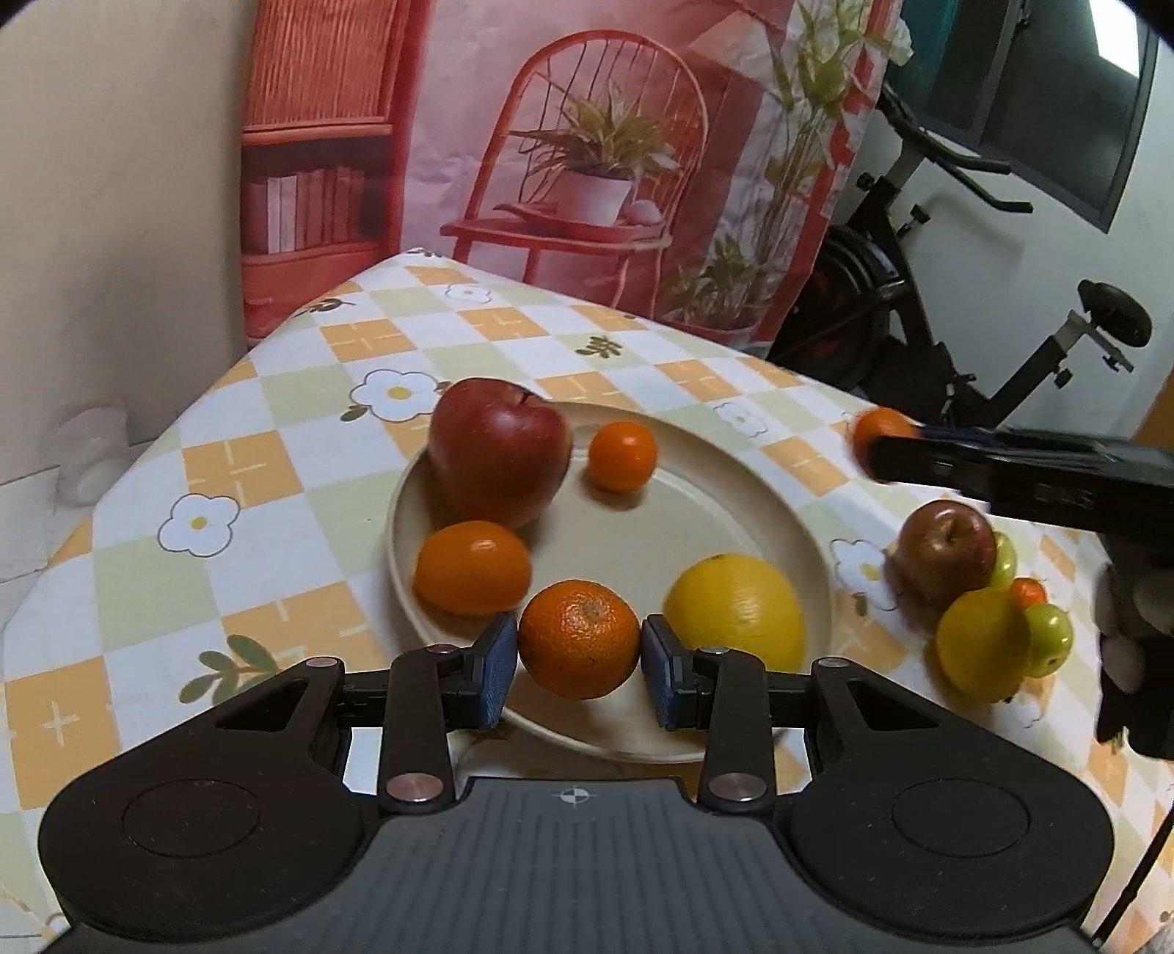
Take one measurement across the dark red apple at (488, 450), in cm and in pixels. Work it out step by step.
Physical size ≈ 5.7 cm
Opposite edges: (428, 440), (568, 464)
Size in the image = √((568 - 428)² + (464 - 440)²) = 142 px
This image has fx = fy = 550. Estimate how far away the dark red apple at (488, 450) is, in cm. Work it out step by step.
Distance = focal length × physical size / size in the image = 550 × 5.7 / 142 = 22.1 cm
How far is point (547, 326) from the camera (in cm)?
43.0
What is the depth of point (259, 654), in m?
0.173
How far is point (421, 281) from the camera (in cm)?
44.5
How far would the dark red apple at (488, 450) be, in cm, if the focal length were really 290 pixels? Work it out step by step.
Distance = focal length × physical size / size in the image = 290 × 5.7 / 142 = 11.6 cm
